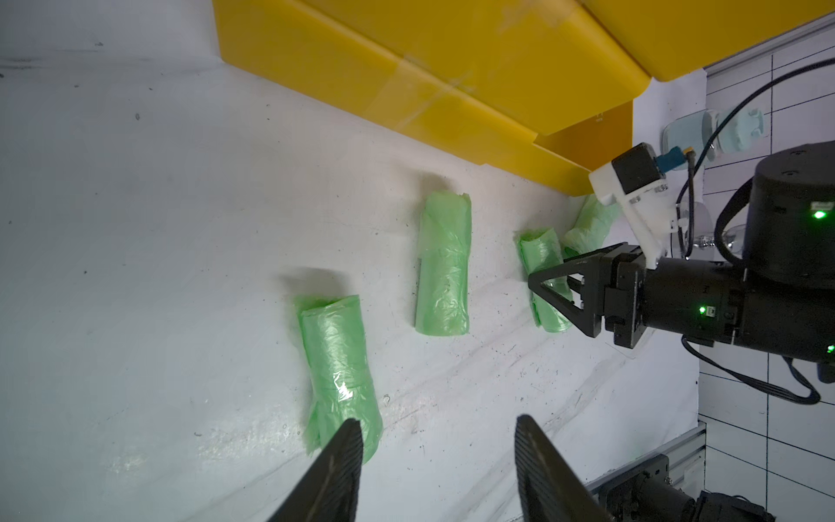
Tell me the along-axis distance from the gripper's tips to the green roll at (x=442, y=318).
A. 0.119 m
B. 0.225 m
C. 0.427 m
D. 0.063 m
A
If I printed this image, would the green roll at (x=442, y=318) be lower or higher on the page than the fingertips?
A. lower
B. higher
B
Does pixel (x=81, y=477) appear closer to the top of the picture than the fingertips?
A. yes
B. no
B
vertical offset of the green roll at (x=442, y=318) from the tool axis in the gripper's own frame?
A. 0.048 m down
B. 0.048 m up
A
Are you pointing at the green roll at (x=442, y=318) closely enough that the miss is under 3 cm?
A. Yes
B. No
B
